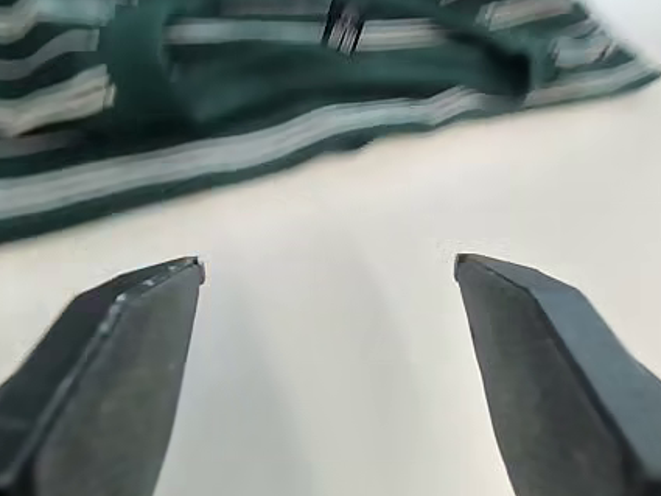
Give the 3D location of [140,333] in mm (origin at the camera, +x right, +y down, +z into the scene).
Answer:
(-28, 13, 70)

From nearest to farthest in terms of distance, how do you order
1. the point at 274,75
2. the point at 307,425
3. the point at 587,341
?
the point at 587,341 → the point at 307,425 → the point at 274,75

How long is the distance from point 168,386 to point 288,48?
0.144m

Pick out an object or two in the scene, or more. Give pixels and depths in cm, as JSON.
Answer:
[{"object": "T-shirt", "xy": [201, 52], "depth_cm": 17.0}]

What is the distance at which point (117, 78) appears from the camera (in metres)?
0.148

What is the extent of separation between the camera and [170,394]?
82 millimetres

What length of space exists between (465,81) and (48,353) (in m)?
0.201

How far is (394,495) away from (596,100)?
0.213 m

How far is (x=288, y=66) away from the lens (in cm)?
18.3

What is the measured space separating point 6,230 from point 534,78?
0.731 ft

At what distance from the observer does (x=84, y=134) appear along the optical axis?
0.145 m

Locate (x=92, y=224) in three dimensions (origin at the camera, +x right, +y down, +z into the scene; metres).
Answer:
(-0.068, -0.007, 0.133)

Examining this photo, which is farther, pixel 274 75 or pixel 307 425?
pixel 274 75

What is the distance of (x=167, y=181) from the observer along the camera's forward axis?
0.480 ft

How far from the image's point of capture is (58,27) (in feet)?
0.495

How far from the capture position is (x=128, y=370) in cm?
6.5

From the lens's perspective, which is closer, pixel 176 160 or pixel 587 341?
pixel 587 341

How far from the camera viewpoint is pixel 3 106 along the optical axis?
0.135m
